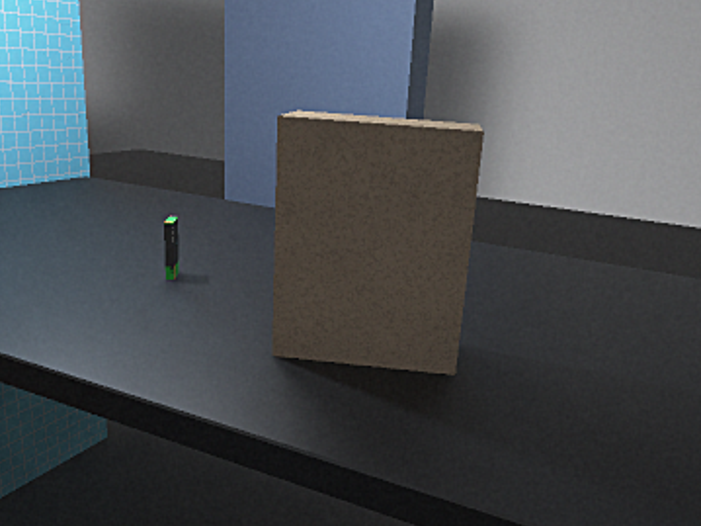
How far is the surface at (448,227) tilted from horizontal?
Around 90 degrees.
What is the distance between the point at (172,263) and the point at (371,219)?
Around 33.5 cm.
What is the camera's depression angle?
Around 16 degrees.
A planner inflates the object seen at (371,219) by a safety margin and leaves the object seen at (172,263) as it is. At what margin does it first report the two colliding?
Around 20.1 cm.
